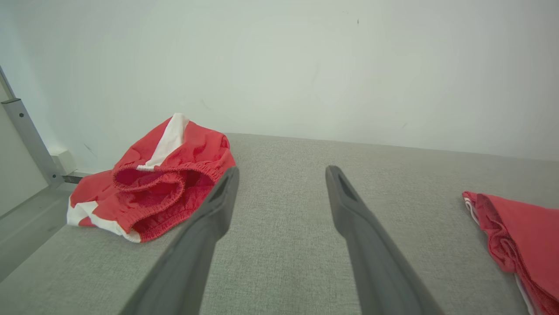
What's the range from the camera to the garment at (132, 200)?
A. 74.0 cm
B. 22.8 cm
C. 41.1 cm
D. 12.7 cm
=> B.
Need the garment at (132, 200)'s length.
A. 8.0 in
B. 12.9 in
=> A.
